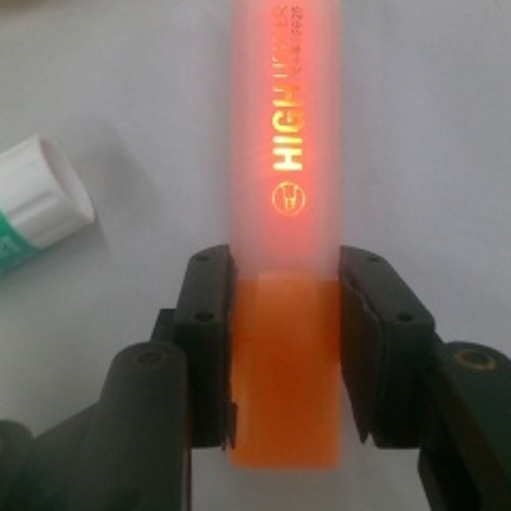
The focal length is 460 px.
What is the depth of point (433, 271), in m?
0.12
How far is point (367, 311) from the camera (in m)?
0.07
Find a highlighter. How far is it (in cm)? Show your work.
Position in the image: (284, 111)
Endpoints: (231, 234), (337, 234)
Span in the image = 337 − 231 = 106 px
Real span ≈ 1.9 cm
Depth = focal length × real span ÷ span in the image = 460 × 1.9 ÷ 106 = 8.2 cm
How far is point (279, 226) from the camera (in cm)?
8.1
